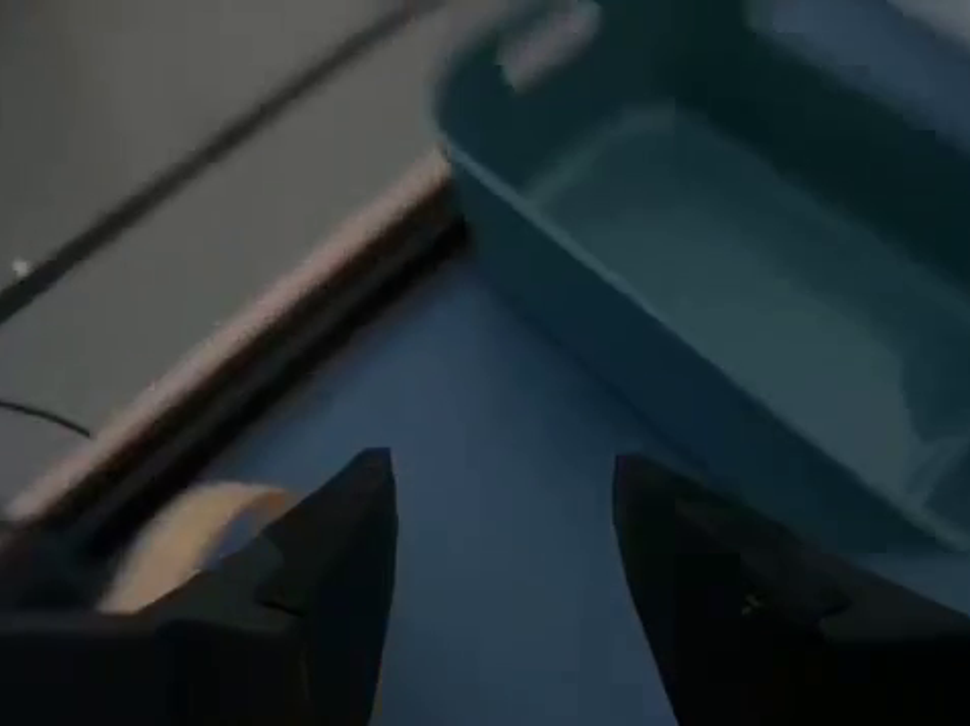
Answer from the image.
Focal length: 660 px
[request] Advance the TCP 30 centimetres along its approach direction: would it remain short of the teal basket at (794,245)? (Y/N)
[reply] N.
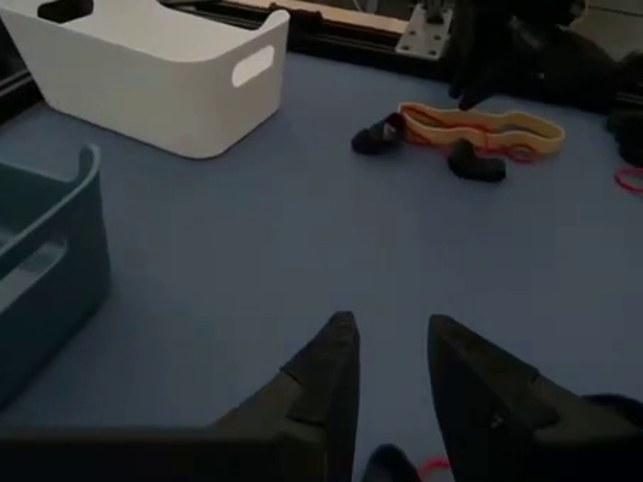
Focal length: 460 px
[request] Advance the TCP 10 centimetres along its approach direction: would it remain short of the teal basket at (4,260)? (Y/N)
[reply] N.
